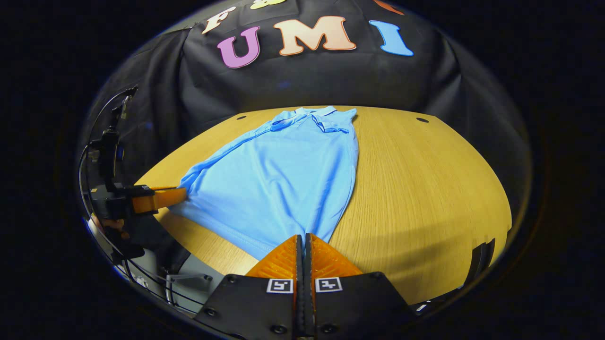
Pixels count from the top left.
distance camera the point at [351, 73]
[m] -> 0.516 metres
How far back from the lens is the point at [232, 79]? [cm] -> 61.1 centimetres
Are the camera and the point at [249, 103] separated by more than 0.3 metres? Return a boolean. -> true
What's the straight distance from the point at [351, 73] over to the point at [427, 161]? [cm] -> 56.6 centimetres
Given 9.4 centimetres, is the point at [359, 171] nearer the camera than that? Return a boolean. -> false
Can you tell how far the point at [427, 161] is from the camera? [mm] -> 221 millimetres
